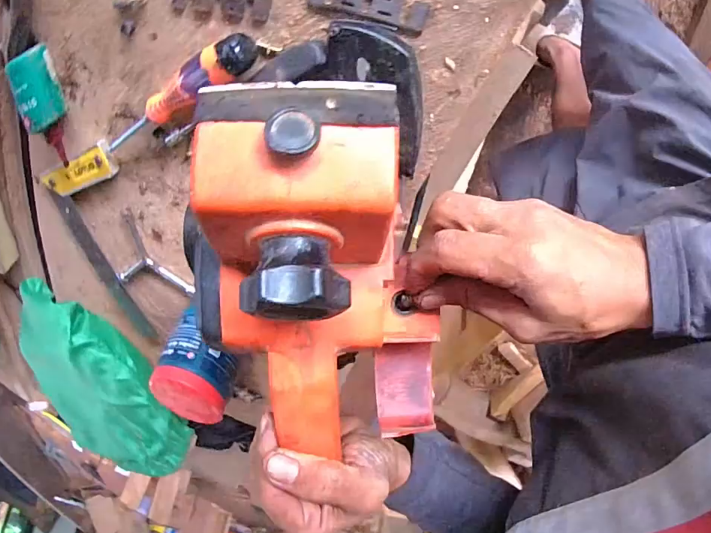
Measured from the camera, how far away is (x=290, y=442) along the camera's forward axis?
0.229m

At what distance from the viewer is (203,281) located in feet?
0.695

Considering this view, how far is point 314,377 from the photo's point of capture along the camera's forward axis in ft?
0.711

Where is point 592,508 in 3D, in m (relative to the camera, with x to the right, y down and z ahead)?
(0.132, 0.144, 0.217)

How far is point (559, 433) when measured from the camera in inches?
12.29

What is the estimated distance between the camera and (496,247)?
21.6 cm

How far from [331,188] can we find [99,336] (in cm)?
56.9

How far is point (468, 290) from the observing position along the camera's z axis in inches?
9.70

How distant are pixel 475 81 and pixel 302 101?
17.3 centimetres

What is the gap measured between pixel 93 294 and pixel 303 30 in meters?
0.480

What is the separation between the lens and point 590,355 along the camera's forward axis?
0.962 ft

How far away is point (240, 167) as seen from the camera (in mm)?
159

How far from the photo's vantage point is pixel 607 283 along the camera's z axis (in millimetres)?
209

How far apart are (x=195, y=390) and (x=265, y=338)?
297mm

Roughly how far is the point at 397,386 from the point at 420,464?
0.311 ft

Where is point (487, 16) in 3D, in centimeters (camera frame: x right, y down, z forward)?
(7.7, -16.2, 25.6)

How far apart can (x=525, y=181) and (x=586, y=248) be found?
1.531 feet

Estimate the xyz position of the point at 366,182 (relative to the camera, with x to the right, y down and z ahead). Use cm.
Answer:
(0.3, -3.0, 16.2)
